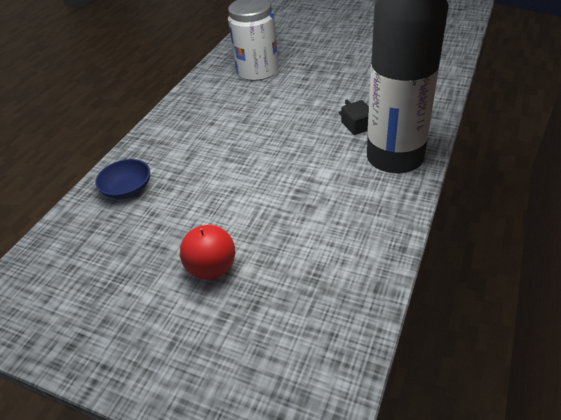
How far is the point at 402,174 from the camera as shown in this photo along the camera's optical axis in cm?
73.6

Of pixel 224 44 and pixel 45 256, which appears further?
pixel 224 44

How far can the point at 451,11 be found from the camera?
110.5cm

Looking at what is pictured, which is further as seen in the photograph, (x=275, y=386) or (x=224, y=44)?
(x=224, y=44)

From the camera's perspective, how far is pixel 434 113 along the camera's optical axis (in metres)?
0.838

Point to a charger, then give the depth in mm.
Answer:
(355,116), 792 mm

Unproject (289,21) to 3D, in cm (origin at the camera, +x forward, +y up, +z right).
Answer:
(113.5, 43.1, 2.2)

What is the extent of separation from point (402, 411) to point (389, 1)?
0.900 metres

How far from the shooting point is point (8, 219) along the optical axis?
169.0 centimetres

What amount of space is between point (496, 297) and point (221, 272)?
0.977 metres

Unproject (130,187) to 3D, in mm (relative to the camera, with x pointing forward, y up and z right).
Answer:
(758, 34, -229)

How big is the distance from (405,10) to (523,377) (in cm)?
79.7

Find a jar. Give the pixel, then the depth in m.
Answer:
(253, 38), 0.894 m

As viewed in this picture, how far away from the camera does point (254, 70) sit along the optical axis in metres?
0.938

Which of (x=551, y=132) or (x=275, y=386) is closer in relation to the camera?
(x=275, y=386)

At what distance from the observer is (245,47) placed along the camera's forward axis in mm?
908

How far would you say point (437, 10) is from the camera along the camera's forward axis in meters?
0.577

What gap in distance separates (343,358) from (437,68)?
0.381 metres

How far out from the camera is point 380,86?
65.5 centimetres
